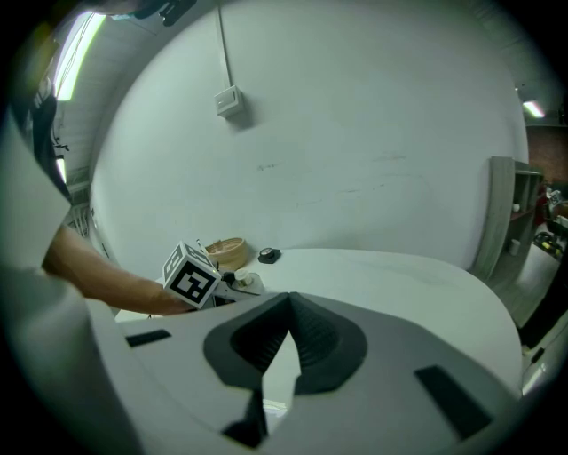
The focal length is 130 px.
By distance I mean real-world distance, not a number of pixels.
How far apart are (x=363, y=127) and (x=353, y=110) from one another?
0.205 ft

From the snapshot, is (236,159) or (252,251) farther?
(252,251)

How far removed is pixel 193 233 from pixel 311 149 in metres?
0.665

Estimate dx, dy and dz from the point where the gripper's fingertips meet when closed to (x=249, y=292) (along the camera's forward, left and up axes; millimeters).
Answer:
(136, 65, -77)

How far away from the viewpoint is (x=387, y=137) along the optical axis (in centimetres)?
32.1

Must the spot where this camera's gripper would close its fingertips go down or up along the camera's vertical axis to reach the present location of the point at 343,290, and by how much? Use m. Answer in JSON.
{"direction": "down", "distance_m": 0.095}

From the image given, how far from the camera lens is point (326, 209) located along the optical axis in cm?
44.7

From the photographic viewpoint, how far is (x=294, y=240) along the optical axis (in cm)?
51.0

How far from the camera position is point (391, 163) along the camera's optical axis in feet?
1.137

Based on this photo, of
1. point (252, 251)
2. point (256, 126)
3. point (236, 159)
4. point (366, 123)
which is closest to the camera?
point (366, 123)

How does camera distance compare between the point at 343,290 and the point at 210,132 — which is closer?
the point at 343,290

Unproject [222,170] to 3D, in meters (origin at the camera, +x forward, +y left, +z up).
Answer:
(0.466, 0.246, 0.217)

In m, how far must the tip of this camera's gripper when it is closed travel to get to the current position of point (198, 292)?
0.148

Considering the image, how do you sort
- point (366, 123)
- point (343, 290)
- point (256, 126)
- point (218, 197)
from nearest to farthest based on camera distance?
point (343, 290)
point (366, 123)
point (256, 126)
point (218, 197)

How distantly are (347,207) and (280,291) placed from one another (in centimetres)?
33.7

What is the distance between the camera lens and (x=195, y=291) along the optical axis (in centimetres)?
16.6

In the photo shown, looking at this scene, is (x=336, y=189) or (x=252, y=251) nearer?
(x=336, y=189)

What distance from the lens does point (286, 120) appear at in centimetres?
36.8

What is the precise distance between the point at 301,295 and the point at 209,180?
0.567 metres

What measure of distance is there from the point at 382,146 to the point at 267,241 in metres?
0.537

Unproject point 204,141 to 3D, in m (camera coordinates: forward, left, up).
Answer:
(0.435, 0.327, 0.339)

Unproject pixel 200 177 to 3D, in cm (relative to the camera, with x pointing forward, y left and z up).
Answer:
(49.3, 36.5, 20.8)

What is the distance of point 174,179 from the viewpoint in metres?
0.521

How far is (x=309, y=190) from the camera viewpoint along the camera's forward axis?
437 mm

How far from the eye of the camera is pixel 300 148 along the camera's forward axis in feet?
1.293

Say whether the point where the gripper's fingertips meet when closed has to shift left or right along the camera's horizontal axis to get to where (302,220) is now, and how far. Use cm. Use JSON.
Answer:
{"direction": "right", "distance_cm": 6.4}

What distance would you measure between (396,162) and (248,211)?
0.557m
